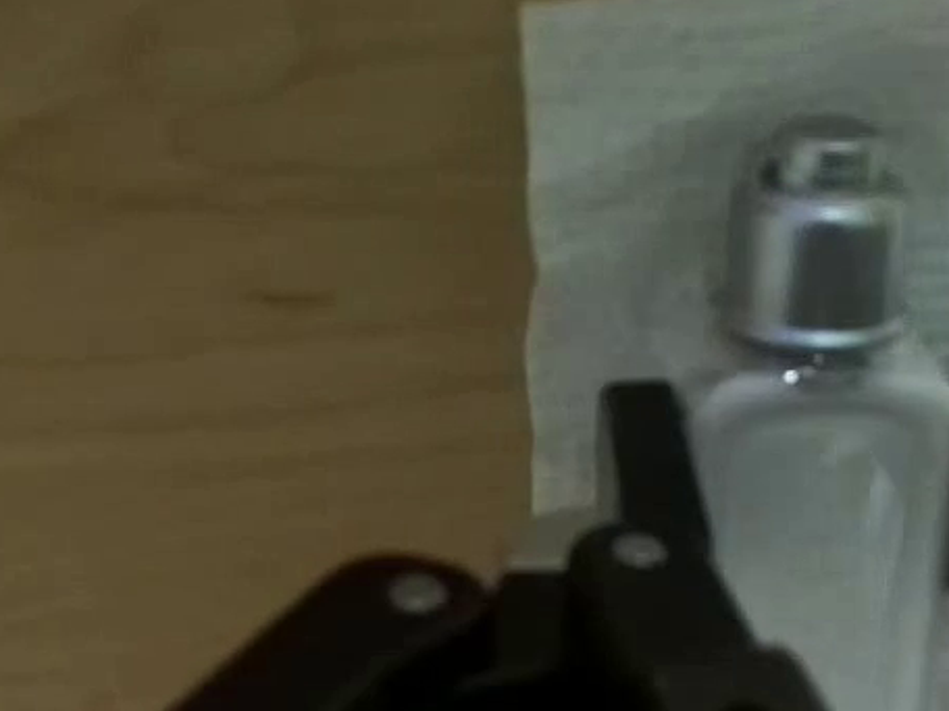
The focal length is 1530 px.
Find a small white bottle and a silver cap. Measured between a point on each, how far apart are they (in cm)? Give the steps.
Small white bottle: at (829, 423), depth: about 15.7 cm
Silver cap: at (818, 208), depth: about 15.7 cm
Offset in the image plane: about 2.2 cm
Depth offset = 15.7 - 15.7 = 0.0 cm
Distance = sqrt(offset in the image plane^2 + depth offset^2) = sqrt(2.2^2 + 0.0^2) = 2.2 cm
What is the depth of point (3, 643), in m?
0.193
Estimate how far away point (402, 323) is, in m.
0.176
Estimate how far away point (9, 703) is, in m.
0.198
